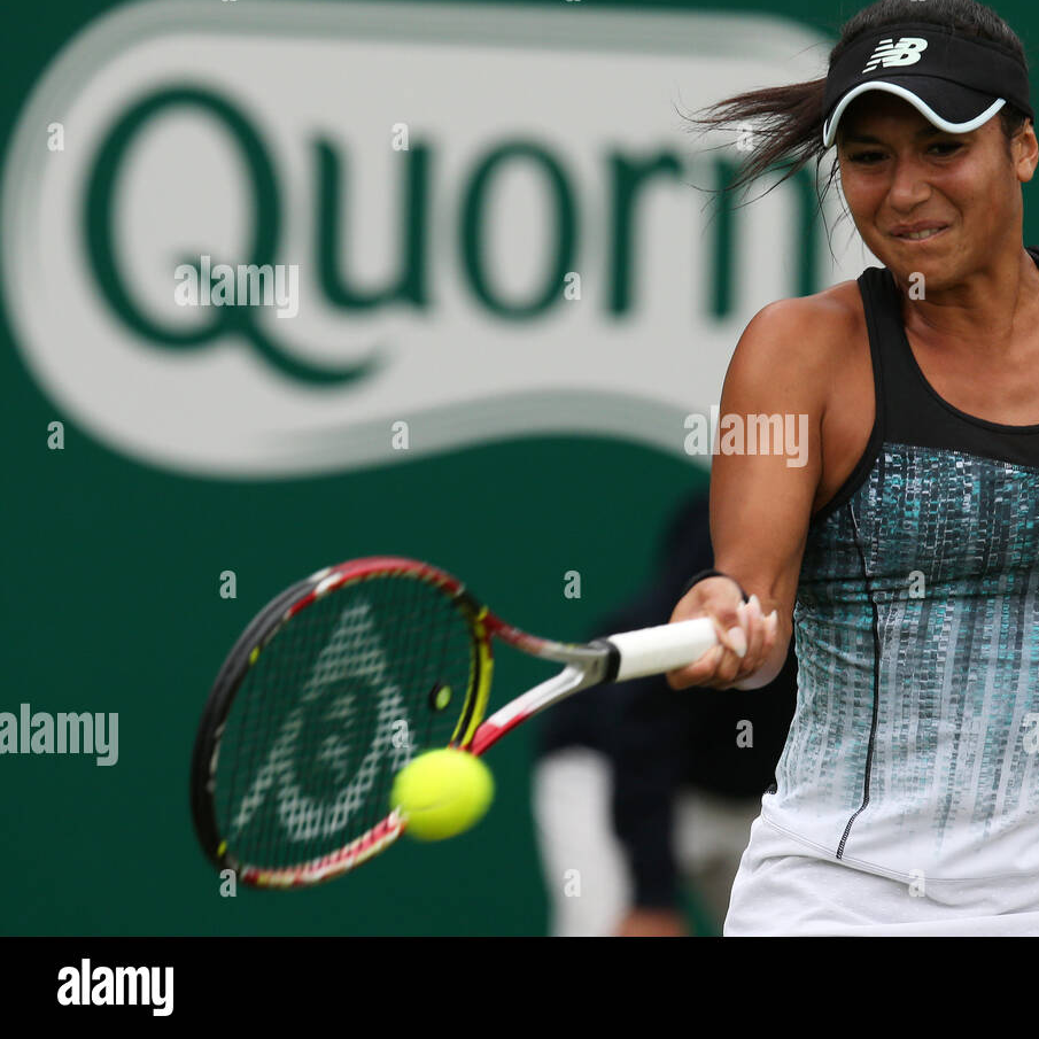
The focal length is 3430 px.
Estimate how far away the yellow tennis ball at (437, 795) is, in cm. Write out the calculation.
Edge pixels: (391, 795), (494, 795)
Physical size ~ 10.2 cm
Apparent size = 494 - 391 = 103 px
Depth = focal length * physical size / apparent size = 3430 * 10.2 / 103 = 339.7 cm
